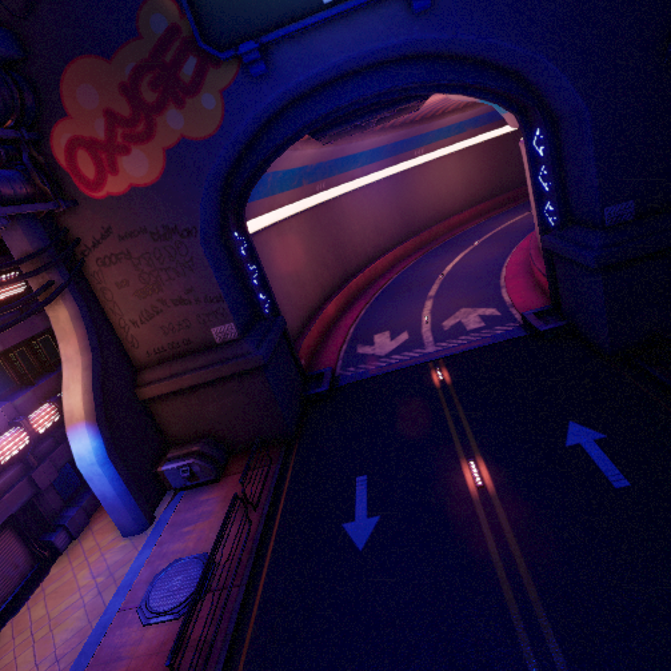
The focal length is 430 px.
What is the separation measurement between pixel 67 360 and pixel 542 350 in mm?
17826

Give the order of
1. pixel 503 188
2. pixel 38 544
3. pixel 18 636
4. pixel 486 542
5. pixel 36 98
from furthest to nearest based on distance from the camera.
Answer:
pixel 503 188 → pixel 38 544 → pixel 36 98 → pixel 18 636 → pixel 486 542

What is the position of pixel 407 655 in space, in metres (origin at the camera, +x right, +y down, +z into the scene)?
(1.46, 6.42, 8.56)

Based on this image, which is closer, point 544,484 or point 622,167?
point 544,484

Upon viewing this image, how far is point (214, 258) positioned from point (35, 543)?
11.6 meters

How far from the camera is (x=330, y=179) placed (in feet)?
107

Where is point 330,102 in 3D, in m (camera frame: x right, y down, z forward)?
(-0.17, -8.52, 15.52)

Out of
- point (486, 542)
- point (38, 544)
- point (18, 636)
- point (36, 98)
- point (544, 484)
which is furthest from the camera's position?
point (38, 544)

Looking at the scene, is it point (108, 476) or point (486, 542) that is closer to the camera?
point (486, 542)

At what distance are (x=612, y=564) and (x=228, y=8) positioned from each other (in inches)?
662

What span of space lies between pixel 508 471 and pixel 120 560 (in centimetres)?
1244

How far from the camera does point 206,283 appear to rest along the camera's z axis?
15648mm

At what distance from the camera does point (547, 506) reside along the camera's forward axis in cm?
1058

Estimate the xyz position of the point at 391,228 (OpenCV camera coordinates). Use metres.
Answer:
(5.46, -10.28, 40.86)

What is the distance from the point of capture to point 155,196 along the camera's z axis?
1465 cm

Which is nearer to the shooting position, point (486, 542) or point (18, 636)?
point (486, 542)

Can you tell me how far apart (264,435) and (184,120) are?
458 inches

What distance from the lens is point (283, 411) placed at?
1703 cm

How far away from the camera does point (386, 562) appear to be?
10.7m

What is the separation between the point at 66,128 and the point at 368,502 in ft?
50.2

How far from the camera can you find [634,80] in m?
12.4

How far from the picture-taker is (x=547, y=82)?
13601mm

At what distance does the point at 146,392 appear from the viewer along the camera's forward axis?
1664 cm
